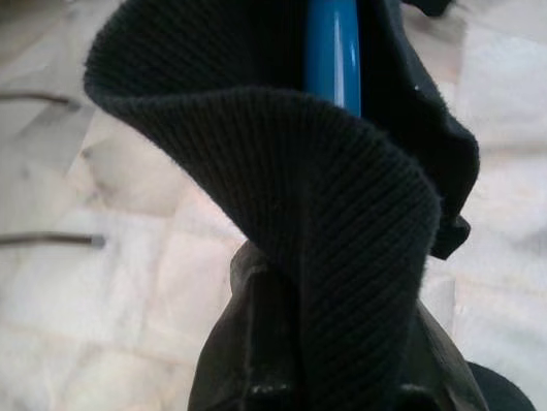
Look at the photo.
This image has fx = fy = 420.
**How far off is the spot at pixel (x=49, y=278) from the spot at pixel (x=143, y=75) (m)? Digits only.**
0.955

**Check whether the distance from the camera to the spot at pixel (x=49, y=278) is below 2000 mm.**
yes

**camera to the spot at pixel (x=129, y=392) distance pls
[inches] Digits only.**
29.8

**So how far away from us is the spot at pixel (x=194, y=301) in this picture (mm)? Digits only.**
824

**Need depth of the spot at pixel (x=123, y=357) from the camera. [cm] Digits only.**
78.7

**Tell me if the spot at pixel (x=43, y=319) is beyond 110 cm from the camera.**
no

